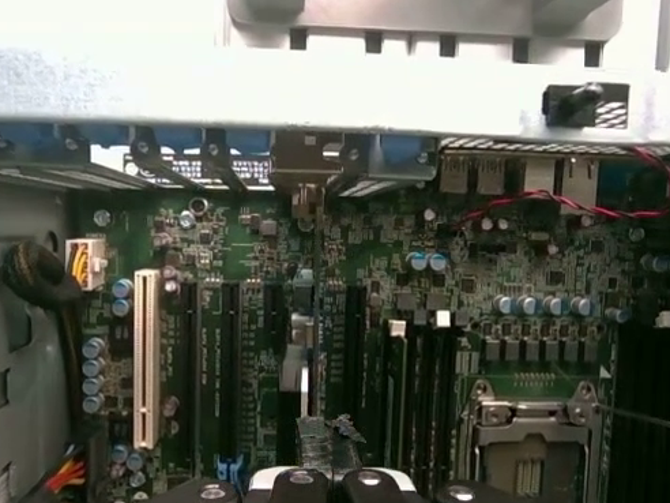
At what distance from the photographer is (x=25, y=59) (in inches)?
4.28

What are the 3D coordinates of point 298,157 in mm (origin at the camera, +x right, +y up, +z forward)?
(-10, 27, 153)

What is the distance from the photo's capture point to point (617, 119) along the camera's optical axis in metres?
0.12

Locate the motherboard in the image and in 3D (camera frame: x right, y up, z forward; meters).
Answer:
(478,277), at (0.073, -0.013, 0.277)

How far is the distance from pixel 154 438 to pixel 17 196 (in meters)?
0.13

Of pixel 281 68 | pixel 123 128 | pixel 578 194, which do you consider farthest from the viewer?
pixel 578 194

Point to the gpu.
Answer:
[304,330]

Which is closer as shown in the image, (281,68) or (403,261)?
(281,68)

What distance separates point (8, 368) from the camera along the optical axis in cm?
20.2

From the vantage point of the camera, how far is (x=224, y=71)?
0.11 meters

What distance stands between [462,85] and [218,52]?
53mm

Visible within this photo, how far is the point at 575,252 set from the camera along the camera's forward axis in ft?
0.93

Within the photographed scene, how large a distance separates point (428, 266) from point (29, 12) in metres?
0.24

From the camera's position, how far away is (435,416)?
27.5cm

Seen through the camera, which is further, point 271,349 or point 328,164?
point 271,349

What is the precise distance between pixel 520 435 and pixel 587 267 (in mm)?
93

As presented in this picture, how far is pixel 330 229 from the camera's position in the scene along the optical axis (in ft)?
0.88

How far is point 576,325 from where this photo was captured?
284 mm

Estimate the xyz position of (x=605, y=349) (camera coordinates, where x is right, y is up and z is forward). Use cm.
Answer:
(14.1, -5.1, 28.6)
